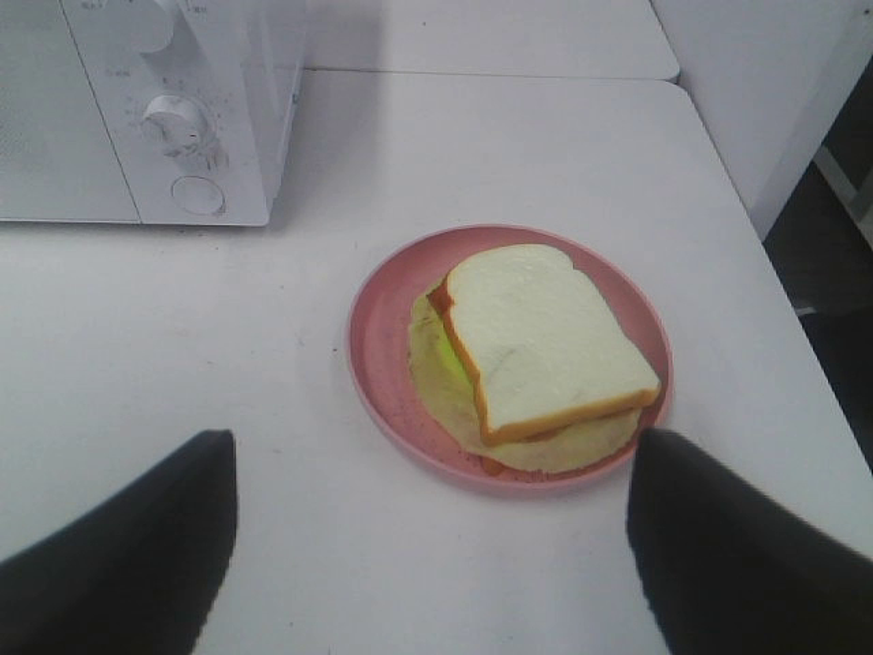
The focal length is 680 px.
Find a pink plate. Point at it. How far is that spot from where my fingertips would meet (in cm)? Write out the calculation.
Where the fingertips would meet: at (437, 478), depth ≈ 12.0 cm
Pink plate: at (383, 303), depth ≈ 47.5 cm
Ahead = object depth - fingertip depth = 47.5 - 12.0 = 35.5 cm
Right of the fingertips ≈ -3.7 cm
Down from the fingertips ≈ -3.0 cm
Straight-line distance = √(ahead² + right² + down²) = √(35.5² + (-3.7)² + (-3.0)²) = 35.8 cm
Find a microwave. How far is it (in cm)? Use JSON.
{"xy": [146, 109], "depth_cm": 42.8}
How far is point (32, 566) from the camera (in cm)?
7.5
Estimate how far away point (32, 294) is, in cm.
48.2
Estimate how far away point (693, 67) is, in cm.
69.8
